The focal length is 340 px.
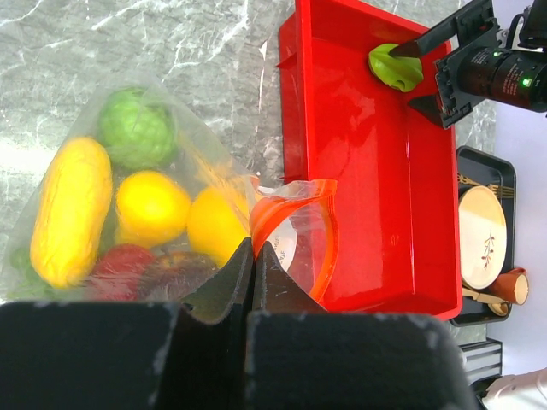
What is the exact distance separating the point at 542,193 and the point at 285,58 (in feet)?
2.09

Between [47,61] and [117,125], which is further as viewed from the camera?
[47,61]

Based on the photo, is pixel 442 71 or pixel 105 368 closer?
pixel 105 368

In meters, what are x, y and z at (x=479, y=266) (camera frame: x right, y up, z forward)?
(0.424, -0.121, 0.680)

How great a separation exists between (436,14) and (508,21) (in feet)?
0.80

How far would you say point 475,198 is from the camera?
0.68 m

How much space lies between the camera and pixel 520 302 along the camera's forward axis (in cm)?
67.8

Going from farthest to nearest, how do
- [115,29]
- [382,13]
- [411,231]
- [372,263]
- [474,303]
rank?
[474,303] > [411,231] > [372,263] > [382,13] > [115,29]

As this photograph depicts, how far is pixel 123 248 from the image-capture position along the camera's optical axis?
284 mm

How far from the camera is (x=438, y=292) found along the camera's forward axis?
21.17 inches

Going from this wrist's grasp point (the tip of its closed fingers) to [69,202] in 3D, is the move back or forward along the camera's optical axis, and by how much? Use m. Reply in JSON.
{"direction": "forward", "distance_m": 0.093}

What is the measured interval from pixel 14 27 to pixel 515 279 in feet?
2.89

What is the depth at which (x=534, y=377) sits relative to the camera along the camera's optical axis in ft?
1.37

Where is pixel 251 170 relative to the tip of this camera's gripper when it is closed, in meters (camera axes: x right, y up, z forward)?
(-0.020, 0.064, 0.270)

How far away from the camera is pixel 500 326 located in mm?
739

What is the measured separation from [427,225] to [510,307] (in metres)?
0.36

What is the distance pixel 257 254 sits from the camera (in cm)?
12.5

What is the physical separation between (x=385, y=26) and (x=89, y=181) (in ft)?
1.38

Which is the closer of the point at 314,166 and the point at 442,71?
the point at 314,166

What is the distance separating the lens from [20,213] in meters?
0.30

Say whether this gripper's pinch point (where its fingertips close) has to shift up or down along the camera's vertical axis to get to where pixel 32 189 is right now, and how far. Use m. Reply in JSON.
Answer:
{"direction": "up", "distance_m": 0.034}

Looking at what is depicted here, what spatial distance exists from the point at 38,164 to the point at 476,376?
0.84 metres

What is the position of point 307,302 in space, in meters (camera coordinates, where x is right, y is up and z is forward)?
(0.008, -0.023, 0.081)

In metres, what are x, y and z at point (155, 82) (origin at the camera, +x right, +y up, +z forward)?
(-0.127, 0.135, 0.359)

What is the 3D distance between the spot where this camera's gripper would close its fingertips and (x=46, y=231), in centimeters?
18.0

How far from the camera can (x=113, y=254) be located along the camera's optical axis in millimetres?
279

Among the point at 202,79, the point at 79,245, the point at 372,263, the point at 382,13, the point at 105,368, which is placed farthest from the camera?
the point at 372,263
